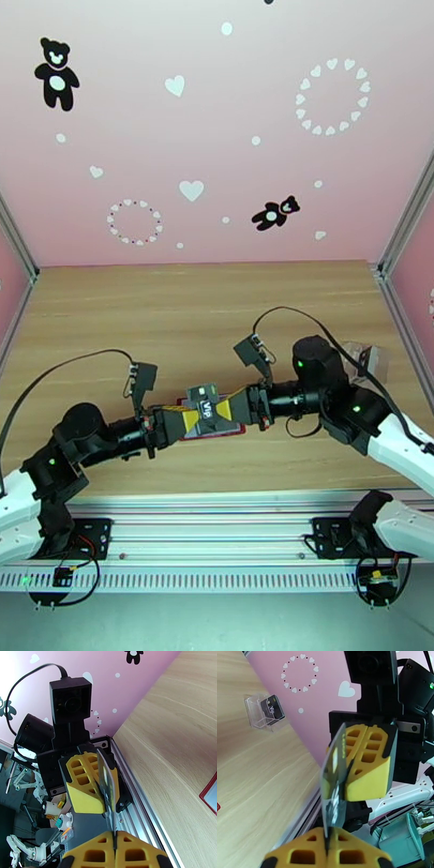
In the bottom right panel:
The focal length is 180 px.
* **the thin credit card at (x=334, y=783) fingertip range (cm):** 2.9
